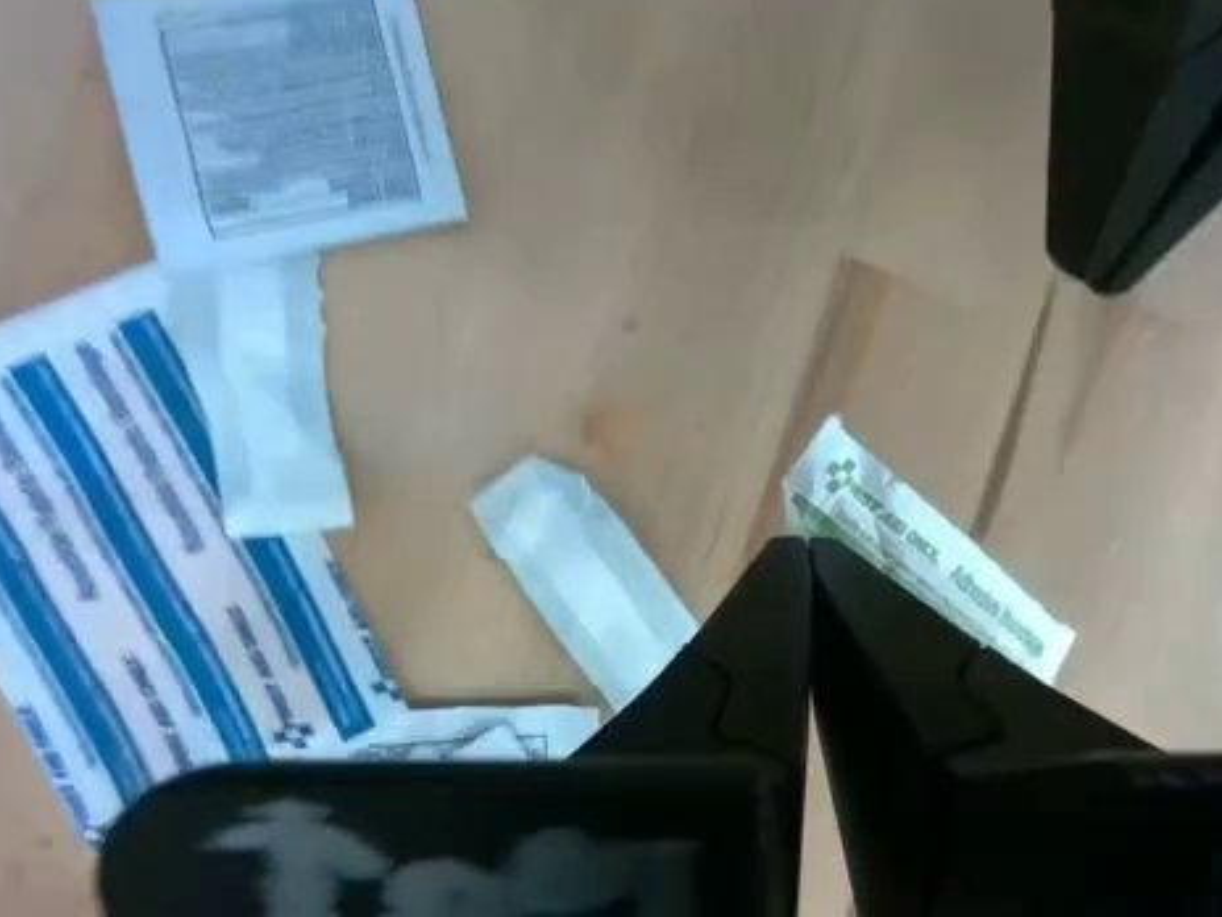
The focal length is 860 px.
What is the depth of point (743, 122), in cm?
16.2
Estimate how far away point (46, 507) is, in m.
0.141
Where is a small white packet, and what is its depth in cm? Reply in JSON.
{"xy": [248, 328], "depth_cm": 14.4}
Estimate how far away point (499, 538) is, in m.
0.155
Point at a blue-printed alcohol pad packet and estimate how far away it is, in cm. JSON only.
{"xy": [172, 639], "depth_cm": 14.6}
